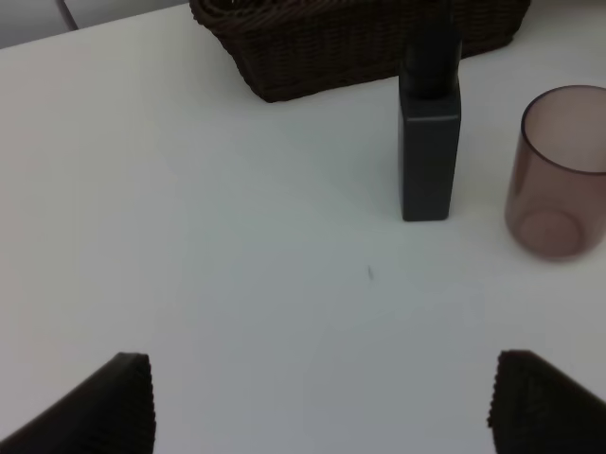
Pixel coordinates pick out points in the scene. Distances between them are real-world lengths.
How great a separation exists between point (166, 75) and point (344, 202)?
9.12 inches

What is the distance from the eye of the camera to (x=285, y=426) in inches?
13.80

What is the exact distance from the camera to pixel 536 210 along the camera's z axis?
0.353 metres

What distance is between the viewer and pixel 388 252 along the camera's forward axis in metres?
0.413

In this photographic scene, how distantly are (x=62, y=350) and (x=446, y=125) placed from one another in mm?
293

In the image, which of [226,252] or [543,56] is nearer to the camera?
[226,252]

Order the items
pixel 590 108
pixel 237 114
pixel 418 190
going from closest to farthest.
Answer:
pixel 590 108 → pixel 418 190 → pixel 237 114

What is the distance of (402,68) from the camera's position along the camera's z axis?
13.70 inches

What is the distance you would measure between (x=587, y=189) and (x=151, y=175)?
1.067 feet

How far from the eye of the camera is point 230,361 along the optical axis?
37.8 centimetres

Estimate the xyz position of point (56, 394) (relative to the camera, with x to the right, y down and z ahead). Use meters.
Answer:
(-0.160, 0.111, 0.378)

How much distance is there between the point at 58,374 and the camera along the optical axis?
387 millimetres

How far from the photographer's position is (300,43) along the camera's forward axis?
18.25 inches

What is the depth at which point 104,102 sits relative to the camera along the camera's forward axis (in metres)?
0.538

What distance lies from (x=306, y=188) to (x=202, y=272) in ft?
0.345

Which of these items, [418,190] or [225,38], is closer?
[418,190]

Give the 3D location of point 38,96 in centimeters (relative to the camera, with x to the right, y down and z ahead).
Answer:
(-25.1, -12.2, 55.3)

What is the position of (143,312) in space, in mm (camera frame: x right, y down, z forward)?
(-112, 63, 406)

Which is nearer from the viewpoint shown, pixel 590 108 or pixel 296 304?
pixel 590 108

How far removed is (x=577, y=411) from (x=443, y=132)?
0.905ft

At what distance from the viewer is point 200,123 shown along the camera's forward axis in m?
0.510

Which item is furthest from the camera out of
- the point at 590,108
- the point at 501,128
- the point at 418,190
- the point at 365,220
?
the point at 501,128

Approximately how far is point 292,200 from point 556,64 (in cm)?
26.4
